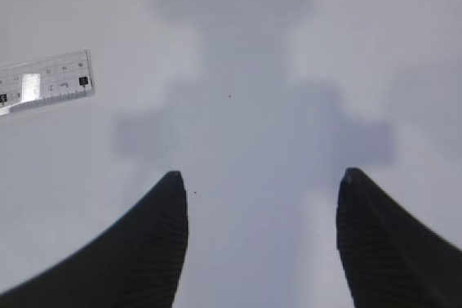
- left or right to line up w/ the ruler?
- left
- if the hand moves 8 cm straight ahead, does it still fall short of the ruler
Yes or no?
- yes
